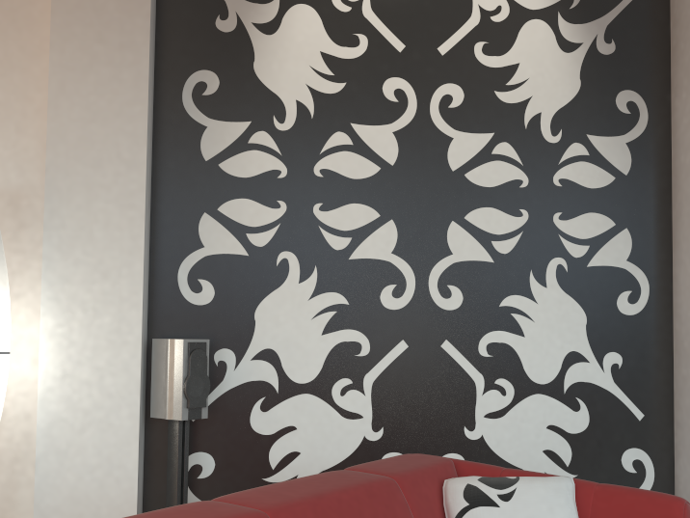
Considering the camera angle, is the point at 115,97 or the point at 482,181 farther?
the point at 482,181

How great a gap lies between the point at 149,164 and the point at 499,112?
160 centimetres

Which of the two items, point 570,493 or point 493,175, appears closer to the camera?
point 570,493

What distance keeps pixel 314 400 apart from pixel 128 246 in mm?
1035

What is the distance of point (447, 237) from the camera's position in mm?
3873

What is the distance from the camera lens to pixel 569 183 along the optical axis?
3965 millimetres

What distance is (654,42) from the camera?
4.08 meters

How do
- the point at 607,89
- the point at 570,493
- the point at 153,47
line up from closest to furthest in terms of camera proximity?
the point at 570,493 → the point at 153,47 → the point at 607,89

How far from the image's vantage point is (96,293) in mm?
3471

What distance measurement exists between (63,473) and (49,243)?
921 mm

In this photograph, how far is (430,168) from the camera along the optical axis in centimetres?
389

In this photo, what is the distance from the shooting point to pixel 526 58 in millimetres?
3991

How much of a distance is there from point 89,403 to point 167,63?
151 centimetres

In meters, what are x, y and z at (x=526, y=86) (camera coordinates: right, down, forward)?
(0.84, -0.80, 3.98)

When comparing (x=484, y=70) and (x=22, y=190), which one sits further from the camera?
(x=484, y=70)

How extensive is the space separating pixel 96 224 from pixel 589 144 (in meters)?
2.24

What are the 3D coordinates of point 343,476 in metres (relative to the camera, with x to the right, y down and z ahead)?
(0.00, 0.62, 2.42)

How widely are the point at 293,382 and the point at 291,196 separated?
821 mm

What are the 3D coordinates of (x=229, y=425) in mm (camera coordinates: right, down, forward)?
(-499, 722, 3684)

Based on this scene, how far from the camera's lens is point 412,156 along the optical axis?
12.8 feet

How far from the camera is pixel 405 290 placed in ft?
12.6

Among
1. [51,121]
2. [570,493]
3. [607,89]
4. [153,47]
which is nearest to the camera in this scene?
[570,493]

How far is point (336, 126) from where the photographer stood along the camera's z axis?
385cm
